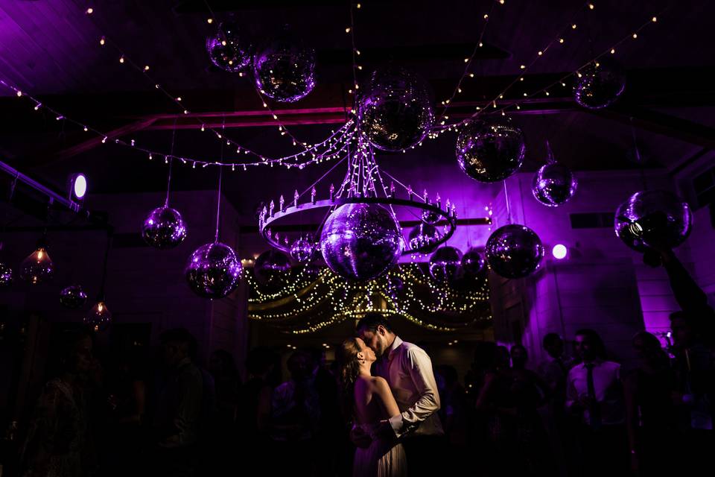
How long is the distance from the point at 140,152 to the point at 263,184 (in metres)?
2.21

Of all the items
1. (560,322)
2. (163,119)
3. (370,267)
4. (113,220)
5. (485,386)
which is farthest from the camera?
(113,220)

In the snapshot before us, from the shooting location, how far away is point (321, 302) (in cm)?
1002

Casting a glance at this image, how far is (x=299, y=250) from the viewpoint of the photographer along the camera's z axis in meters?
4.86

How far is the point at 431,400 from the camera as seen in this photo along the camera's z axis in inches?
103

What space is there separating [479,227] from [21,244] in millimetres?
8337

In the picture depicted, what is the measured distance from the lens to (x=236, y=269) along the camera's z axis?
3619mm

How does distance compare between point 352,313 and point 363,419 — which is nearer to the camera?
point 363,419

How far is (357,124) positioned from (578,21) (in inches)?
151

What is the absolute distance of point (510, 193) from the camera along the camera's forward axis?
819cm

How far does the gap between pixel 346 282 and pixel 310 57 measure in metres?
7.06

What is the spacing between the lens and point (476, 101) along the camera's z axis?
16.9ft

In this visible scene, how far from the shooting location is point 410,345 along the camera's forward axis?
113 inches

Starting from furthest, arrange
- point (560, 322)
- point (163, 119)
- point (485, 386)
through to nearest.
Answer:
point (560, 322), point (163, 119), point (485, 386)

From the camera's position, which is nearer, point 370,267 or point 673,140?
point 370,267

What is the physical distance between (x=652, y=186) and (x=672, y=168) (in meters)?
0.40

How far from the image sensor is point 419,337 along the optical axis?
51.4 ft

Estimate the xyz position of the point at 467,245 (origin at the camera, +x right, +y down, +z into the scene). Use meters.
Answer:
(2.19, 0.14, 9.29)

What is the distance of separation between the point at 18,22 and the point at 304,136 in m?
4.59

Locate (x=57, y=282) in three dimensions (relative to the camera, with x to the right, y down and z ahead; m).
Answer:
(-5.10, 0.74, 7.93)

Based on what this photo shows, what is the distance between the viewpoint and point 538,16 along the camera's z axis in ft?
16.7

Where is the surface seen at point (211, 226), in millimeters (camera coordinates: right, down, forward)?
(-2504, -210, 7965)
